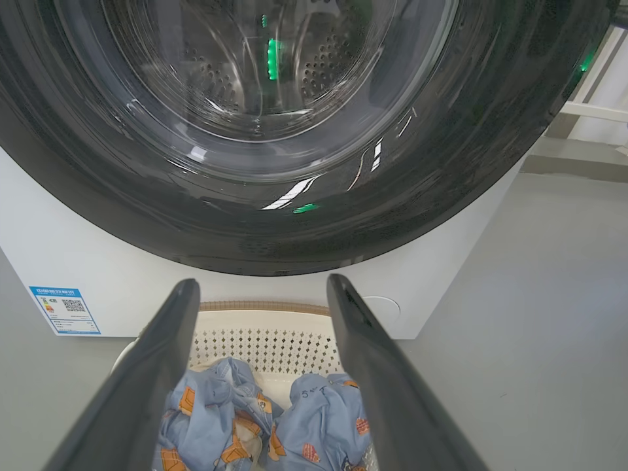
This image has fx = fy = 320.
The distance between the lens and the washing machine door @ 246,222 is 31.3 cm.
The basket @ 263,339 sits 44.7 cm from the camera.
The range from the camera to the blue label sticker @ 64,309 is 40.4 cm.
Seen from the camera, pixel 269,376 lies at a depth of 47.4 cm.
